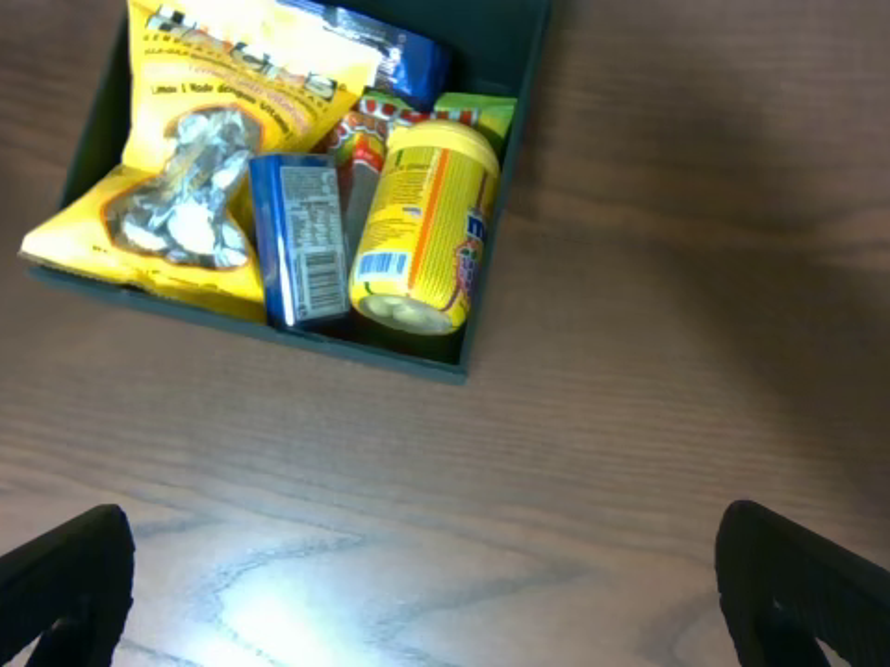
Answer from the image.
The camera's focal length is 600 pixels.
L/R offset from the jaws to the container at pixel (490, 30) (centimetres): right 3.4
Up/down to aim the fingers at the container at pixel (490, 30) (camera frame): up
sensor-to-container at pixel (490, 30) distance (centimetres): 29.7
